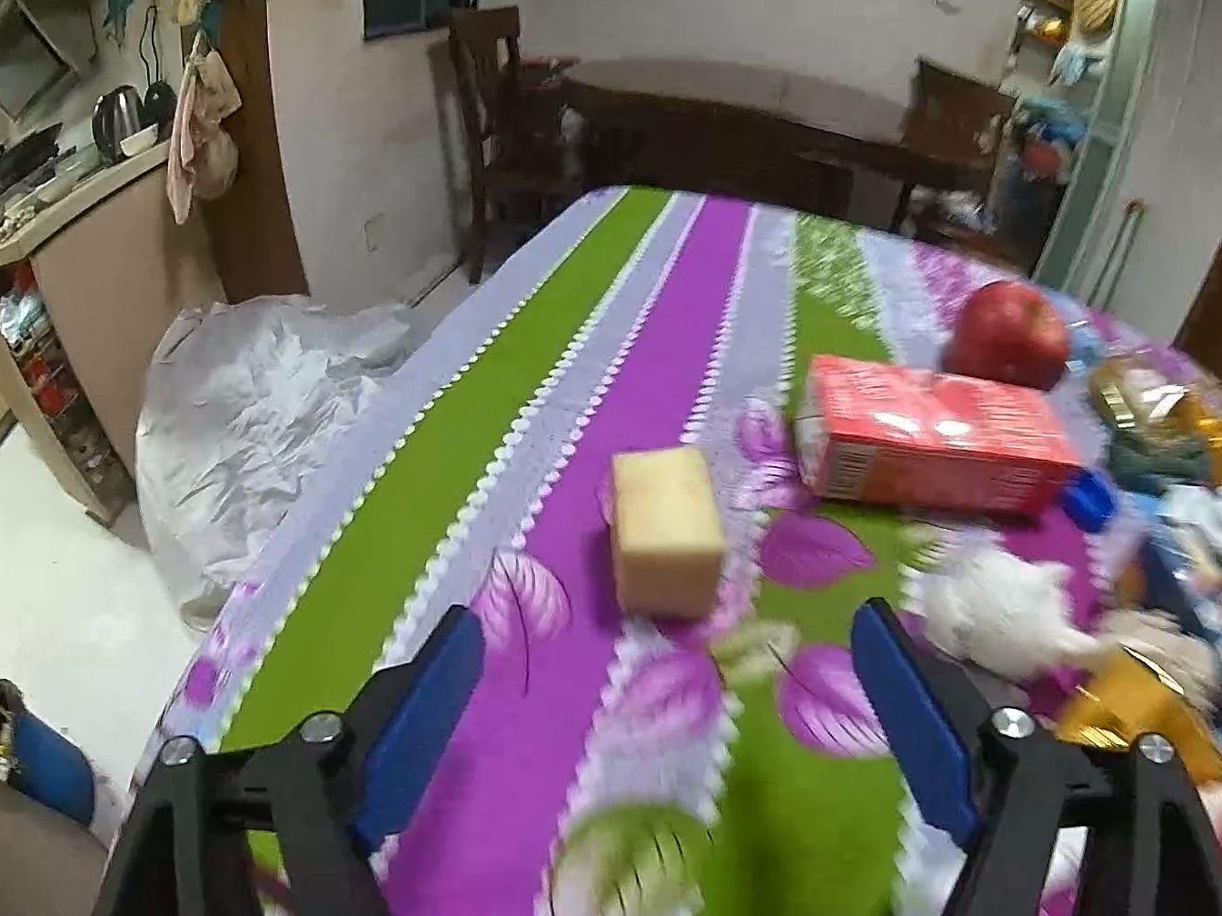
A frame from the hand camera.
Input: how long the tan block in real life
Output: 6 cm.
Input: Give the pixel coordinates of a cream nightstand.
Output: Not in the image.
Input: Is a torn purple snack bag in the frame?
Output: No.
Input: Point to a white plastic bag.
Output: (246,407)
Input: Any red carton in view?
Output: Yes.
